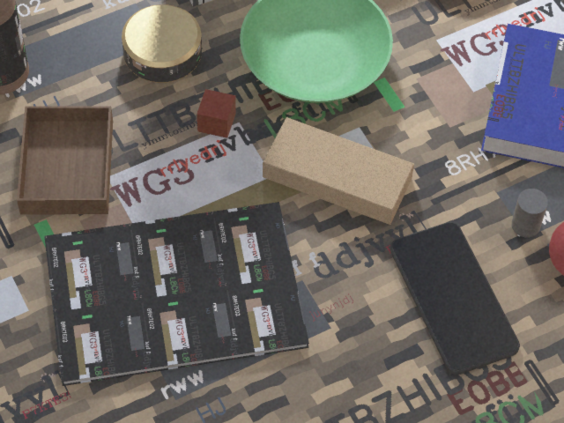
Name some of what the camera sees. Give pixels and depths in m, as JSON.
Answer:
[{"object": "cylinder", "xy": [529, 212], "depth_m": 1.521}, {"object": "tray", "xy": [65, 160], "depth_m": 1.595}]

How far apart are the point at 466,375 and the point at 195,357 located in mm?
260

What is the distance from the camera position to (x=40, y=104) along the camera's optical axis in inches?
64.40

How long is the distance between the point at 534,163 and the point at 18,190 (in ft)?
1.742

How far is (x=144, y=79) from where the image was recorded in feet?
5.413

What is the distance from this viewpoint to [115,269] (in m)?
1.521

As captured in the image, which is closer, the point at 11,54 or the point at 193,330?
the point at 193,330

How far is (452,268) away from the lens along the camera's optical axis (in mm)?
1530

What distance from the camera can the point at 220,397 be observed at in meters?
1.461

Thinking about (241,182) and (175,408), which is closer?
(175,408)

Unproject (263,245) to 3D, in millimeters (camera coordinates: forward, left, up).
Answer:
(1538, 19, -34)

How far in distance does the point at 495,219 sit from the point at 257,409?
320 mm

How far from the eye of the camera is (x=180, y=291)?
150.9cm

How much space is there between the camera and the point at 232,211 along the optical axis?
155.8 cm

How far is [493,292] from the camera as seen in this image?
151.7 centimetres

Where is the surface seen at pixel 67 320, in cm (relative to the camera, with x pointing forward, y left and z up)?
(149.1, 20.7, -10.5)

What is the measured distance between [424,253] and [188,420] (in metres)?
0.292
